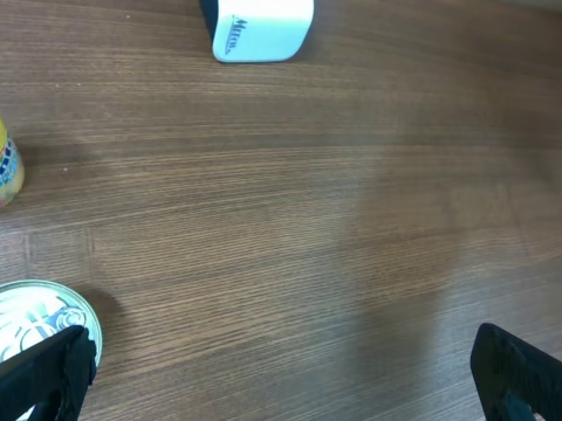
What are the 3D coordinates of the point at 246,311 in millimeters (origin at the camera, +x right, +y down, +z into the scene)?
(-26, 76, 284)

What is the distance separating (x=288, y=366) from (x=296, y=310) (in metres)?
0.042

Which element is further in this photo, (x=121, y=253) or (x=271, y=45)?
(x=271, y=45)

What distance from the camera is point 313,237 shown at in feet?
1.068

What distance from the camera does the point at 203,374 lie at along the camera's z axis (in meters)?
0.260

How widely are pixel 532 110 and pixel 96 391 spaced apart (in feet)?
1.969

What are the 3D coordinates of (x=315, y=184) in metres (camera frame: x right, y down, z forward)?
(0.031, -0.024, 0.342)

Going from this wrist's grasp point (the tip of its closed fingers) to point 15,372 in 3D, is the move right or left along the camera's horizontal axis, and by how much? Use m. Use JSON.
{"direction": "left", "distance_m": 0.049}

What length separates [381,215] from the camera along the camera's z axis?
36.1cm

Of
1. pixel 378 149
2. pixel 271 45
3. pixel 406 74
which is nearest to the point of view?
pixel 271 45

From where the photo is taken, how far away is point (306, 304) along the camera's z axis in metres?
0.305

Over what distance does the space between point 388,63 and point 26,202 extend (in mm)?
380

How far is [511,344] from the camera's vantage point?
79mm

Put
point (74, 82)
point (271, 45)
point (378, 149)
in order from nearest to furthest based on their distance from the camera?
point (74, 82), point (271, 45), point (378, 149)

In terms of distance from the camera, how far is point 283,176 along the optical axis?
1.090 ft

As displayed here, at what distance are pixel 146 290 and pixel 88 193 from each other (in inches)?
3.14

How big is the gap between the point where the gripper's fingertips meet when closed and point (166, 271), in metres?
0.194

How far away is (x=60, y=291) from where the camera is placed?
21.5 centimetres

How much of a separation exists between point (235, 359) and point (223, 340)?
0.64 inches

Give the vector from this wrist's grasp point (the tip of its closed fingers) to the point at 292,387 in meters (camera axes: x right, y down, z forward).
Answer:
(0.008, 0.098, 0.185)

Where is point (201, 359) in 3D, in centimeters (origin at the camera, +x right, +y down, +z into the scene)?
(-5.5, 10.3, 26.2)

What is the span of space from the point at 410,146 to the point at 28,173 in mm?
346

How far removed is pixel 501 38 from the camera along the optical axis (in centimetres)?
54.6

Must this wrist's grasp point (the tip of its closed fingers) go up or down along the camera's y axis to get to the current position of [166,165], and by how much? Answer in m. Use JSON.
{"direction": "up", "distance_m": 0.069}

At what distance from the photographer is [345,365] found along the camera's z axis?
302mm

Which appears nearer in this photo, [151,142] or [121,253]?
[121,253]

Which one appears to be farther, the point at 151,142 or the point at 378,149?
the point at 378,149
